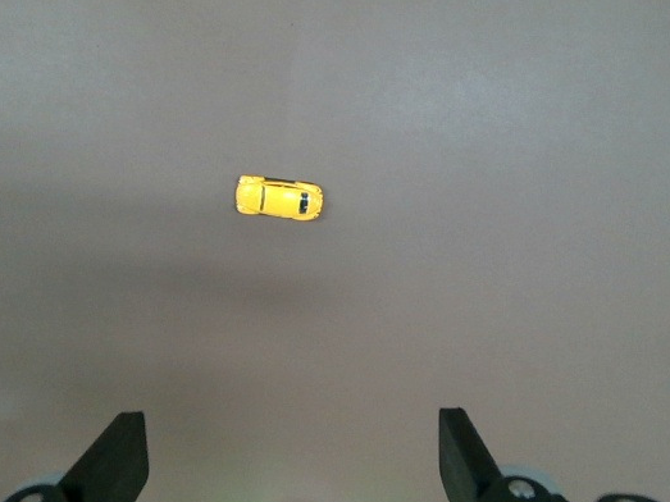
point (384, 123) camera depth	599 mm
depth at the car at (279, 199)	575 mm
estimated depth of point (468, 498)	123 mm
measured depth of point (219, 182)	628 mm
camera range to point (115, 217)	647 mm
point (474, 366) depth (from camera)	655 mm
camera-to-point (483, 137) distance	593 mm
